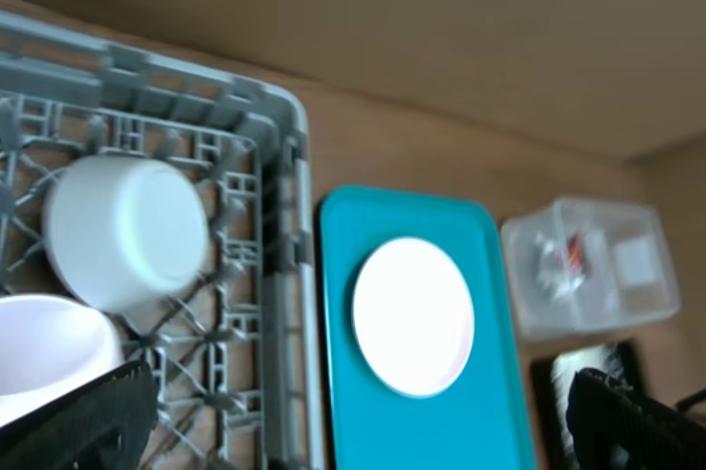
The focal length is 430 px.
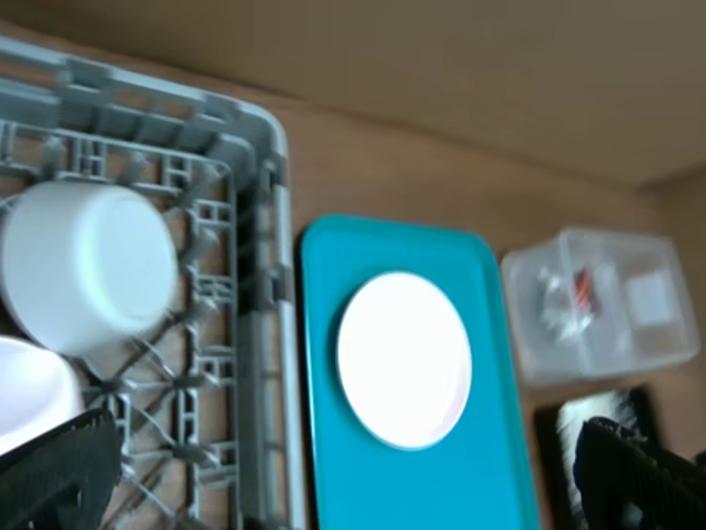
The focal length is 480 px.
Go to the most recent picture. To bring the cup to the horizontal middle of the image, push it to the right.
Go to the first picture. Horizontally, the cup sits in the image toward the left.
